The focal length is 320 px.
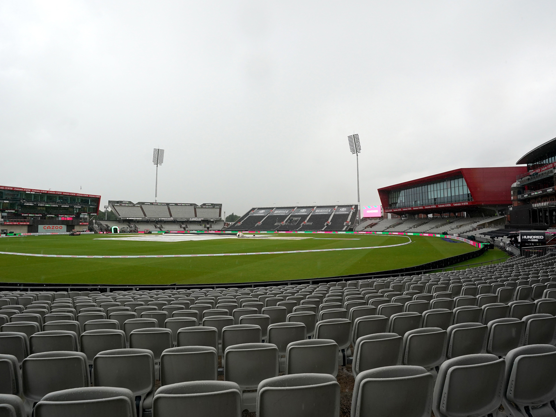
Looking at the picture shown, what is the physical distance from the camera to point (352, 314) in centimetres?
562

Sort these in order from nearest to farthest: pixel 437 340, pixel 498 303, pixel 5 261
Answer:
pixel 437 340, pixel 498 303, pixel 5 261

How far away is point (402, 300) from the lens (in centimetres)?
716

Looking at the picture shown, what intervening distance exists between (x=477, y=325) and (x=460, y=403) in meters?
1.59

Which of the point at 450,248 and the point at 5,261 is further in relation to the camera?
the point at 450,248

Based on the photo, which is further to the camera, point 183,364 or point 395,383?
point 183,364

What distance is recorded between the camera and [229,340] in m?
4.20

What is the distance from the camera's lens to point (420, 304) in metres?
6.22

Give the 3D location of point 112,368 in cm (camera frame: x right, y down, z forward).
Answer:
(-160, 155, 301)

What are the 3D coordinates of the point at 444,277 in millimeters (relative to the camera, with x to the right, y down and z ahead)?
(6572, 2736, 12775)

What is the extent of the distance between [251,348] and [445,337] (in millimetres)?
2255

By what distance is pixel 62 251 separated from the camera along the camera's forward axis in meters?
34.9

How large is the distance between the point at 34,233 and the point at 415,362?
94.8 meters

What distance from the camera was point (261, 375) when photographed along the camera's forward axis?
3198mm

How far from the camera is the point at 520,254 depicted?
23.5m

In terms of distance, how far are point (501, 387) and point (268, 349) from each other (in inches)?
80.4

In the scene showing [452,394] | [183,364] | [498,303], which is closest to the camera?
[452,394]

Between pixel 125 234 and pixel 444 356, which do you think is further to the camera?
pixel 125 234

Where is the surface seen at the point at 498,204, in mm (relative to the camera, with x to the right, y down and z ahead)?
(44368, -674, 65231)

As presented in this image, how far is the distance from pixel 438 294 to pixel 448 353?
165 inches

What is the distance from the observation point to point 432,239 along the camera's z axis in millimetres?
54666

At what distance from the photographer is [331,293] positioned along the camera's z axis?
348 inches

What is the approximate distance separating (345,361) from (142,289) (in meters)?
13.3
